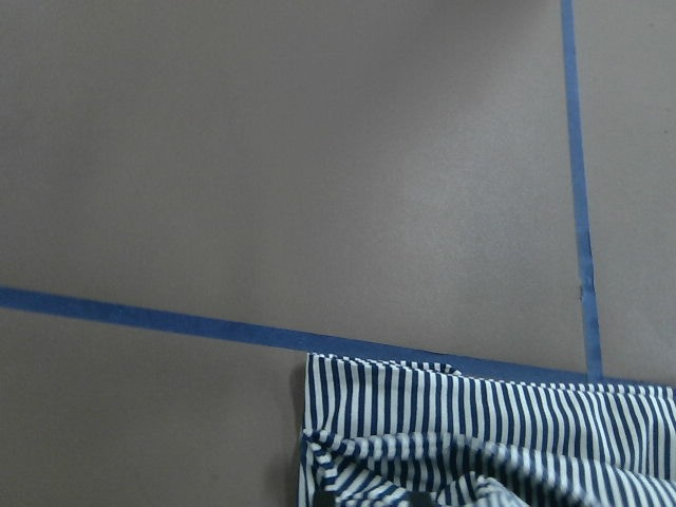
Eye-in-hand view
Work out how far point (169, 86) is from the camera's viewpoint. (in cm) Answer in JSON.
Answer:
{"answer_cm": 28.8}
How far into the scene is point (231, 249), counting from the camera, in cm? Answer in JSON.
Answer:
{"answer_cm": 26.2}
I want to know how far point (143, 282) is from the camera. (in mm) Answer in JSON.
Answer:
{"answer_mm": 247}
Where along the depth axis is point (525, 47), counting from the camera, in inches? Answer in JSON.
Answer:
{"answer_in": 13.8}
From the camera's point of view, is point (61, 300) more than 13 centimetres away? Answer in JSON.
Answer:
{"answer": true}
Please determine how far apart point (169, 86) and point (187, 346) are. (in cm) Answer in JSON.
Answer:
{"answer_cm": 15.4}
